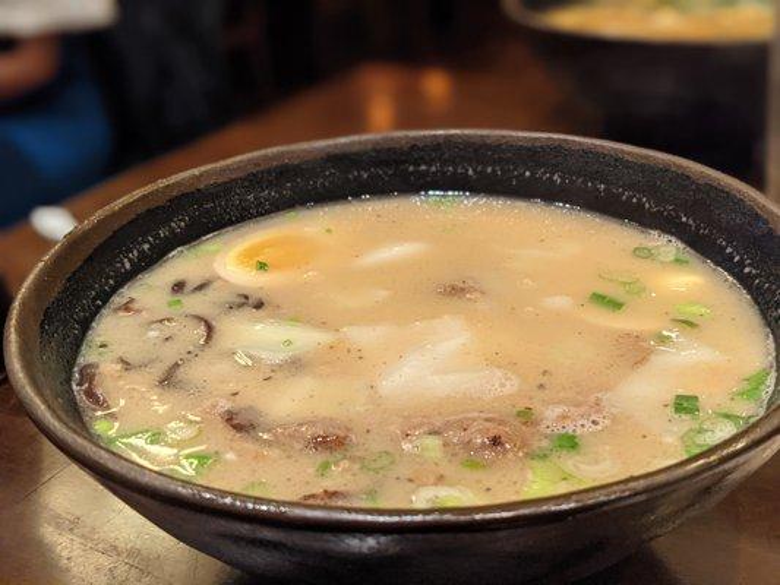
real length of the creamy white broth near (425, 354): 19.4 centimeters
the sliced green onion near (662, 253) long side: 1.8 centimeters
est. length of the egg yolk near (271, 253): 2.9 centimeters
